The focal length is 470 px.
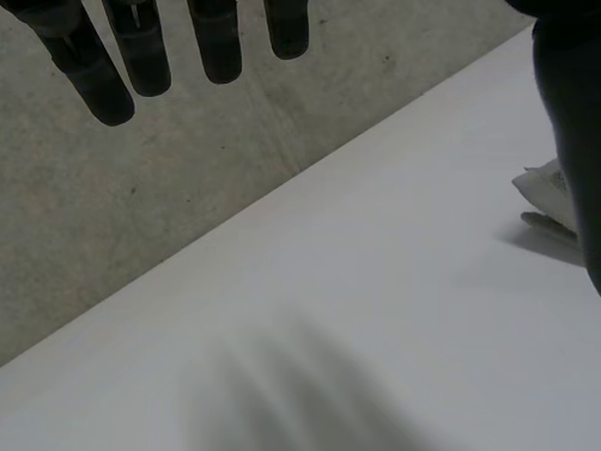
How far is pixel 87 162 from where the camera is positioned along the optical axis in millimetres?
575

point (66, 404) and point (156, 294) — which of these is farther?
point (156, 294)

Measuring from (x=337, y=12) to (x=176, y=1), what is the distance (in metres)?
0.227

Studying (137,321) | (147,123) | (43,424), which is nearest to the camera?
(43,424)

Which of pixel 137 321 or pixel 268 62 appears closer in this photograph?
pixel 137 321

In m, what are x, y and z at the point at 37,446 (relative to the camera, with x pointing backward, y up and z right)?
(-0.354, -0.170, -0.202)

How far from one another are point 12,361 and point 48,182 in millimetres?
225

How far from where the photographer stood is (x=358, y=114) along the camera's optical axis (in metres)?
0.716

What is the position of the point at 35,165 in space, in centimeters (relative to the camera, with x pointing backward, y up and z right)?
(-55.2, 7.1, -31.4)

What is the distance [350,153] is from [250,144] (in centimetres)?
13.8

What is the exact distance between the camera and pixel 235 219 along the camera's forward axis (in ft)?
2.087

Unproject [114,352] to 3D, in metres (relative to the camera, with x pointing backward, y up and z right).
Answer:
(-0.437, -0.119, -0.175)

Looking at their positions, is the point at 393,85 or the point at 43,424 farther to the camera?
the point at 393,85

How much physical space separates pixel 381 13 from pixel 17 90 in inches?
19.79

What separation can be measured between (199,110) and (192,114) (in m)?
0.011

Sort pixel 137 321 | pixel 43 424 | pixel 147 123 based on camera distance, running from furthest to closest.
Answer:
pixel 147 123
pixel 137 321
pixel 43 424

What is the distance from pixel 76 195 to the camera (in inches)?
22.65

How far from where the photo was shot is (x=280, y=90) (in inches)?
25.99

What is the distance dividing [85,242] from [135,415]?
1.070 feet

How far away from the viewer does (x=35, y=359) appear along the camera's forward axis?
20.90 inches

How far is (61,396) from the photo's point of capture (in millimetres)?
410

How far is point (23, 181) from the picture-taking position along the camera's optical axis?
54.9 centimetres

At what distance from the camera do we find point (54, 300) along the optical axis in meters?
0.584
